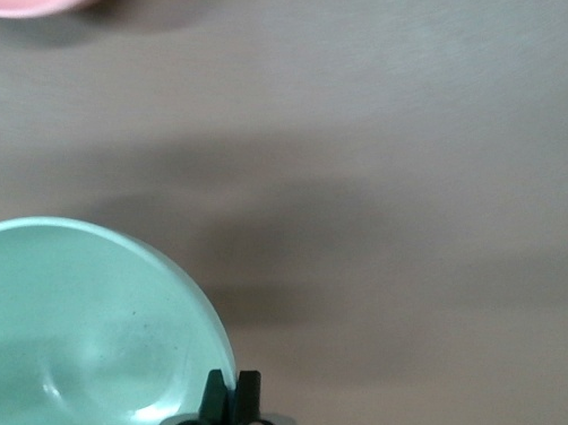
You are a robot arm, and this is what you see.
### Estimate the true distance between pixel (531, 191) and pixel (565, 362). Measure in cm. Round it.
My estimate is 11 cm.

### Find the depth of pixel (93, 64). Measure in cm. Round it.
About 24 cm from the camera.

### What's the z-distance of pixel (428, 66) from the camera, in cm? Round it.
Pixel (428, 66) sits about 23 cm away.

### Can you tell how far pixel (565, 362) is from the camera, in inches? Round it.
10 in from the camera.

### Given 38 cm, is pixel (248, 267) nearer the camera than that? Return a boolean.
true

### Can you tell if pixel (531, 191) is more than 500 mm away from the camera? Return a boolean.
false

